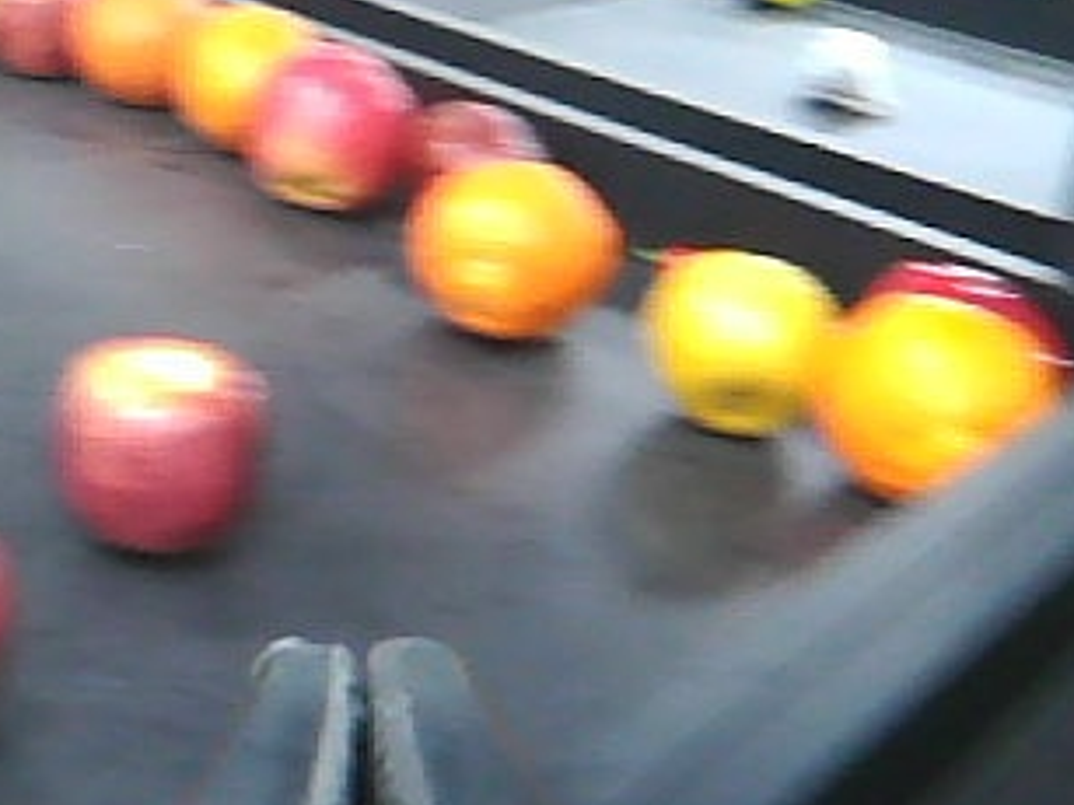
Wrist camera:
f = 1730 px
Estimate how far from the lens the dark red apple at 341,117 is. Roughly 98.9cm
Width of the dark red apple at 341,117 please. Roughly 9.6cm
